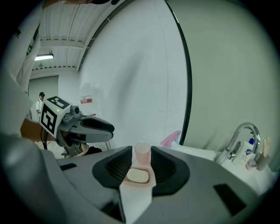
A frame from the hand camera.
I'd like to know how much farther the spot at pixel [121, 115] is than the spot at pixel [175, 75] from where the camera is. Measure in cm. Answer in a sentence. The spot at pixel [121, 115] is more remote from the camera than the spot at pixel [175, 75] by 34.5 cm.
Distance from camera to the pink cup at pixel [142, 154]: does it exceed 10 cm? Yes.
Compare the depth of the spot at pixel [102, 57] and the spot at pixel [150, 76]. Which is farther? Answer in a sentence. For the spot at pixel [102, 57] versus the spot at pixel [150, 76], the deeper object is the spot at pixel [102, 57].
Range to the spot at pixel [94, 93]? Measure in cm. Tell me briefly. The spot at pixel [94, 93] sits 88.1 cm from the camera.
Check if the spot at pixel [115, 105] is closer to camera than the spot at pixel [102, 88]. Yes.
